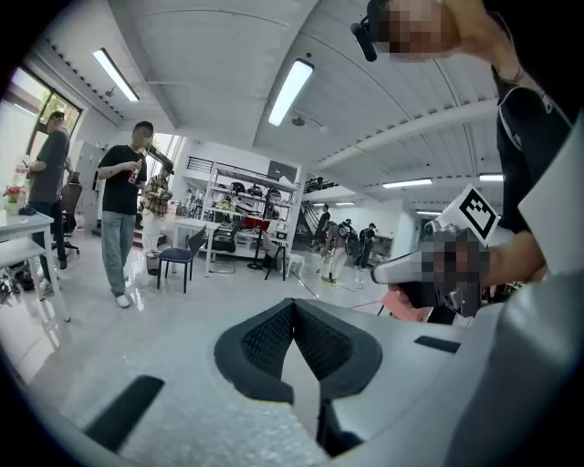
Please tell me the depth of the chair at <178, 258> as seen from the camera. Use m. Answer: Around 1.27 m.
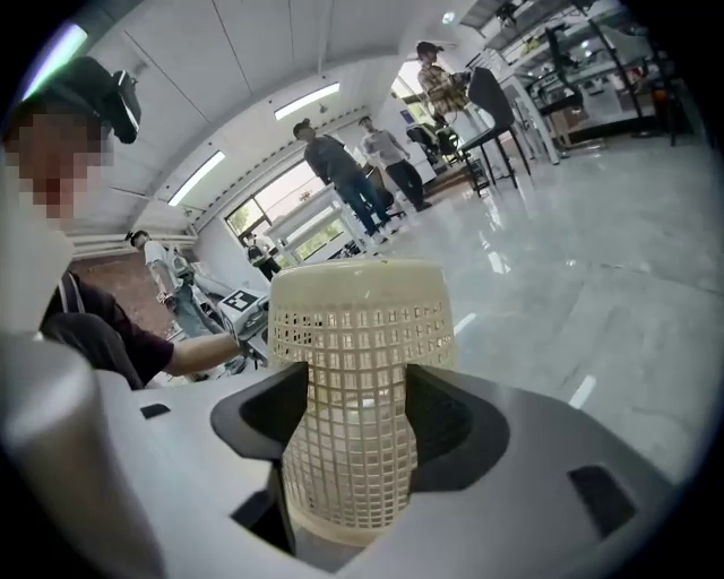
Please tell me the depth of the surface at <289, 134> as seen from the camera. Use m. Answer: Around 2.86 m.
